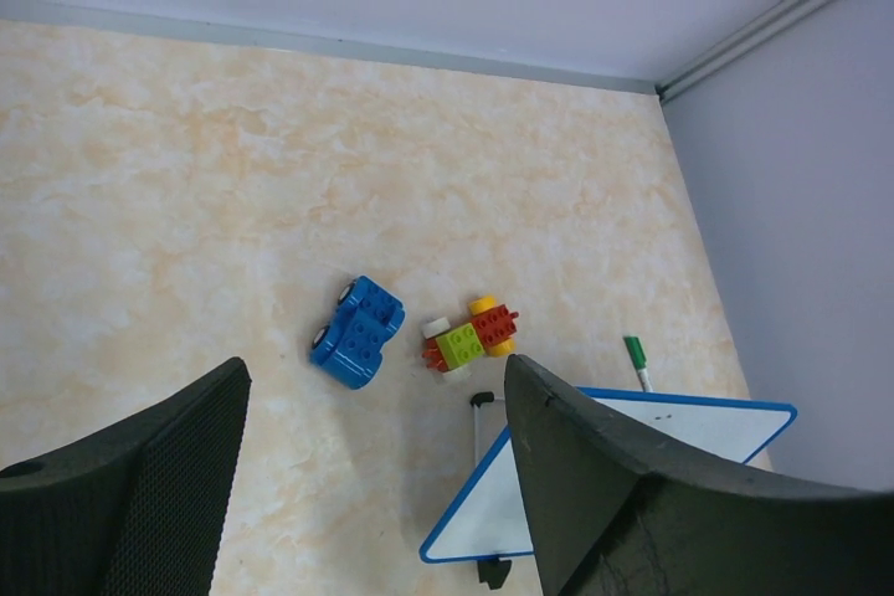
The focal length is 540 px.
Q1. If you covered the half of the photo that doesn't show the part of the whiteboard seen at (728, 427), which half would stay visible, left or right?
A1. Right

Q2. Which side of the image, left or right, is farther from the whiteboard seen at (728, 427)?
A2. Left

